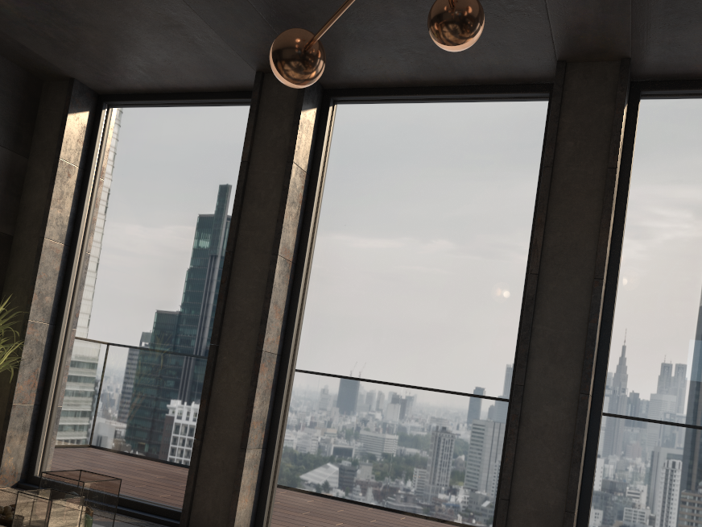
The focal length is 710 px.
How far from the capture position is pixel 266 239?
4.52 m

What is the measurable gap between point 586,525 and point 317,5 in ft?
10.2

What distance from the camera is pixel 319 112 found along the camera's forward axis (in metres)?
4.83

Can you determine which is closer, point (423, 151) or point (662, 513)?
point (662, 513)

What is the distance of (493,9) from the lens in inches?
145

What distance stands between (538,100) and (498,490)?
7.54 feet

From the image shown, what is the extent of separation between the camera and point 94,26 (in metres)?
4.53

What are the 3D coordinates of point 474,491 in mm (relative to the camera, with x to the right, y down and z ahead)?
(707, 1301, 3955)

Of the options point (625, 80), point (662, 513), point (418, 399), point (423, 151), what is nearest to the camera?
point (662, 513)

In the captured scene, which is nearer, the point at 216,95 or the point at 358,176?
the point at 358,176

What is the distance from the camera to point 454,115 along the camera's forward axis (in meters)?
4.54

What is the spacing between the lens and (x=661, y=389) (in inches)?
147

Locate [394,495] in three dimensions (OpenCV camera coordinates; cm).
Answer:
(26, 137, 412)

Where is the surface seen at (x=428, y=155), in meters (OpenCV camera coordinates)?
(0.49, -0.67, 4.54)

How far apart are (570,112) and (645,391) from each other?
5.14 ft

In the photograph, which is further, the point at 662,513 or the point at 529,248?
the point at 529,248

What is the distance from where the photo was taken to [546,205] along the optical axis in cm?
389

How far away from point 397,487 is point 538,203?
71.7 inches

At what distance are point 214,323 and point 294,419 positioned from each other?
0.79 m

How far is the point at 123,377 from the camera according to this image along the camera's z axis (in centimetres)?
501

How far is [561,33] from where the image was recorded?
379 centimetres

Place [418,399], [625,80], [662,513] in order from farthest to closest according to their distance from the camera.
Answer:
[418,399]
[625,80]
[662,513]

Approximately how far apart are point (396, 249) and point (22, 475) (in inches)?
125
